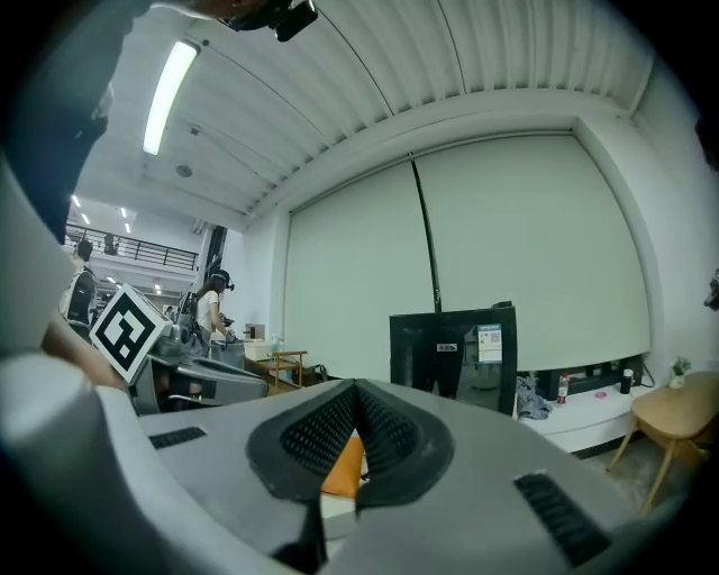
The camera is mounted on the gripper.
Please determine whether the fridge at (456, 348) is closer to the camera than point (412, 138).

yes

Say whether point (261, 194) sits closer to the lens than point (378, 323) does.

no

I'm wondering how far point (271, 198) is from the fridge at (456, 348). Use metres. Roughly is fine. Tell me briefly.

Looks like 2.6 m.

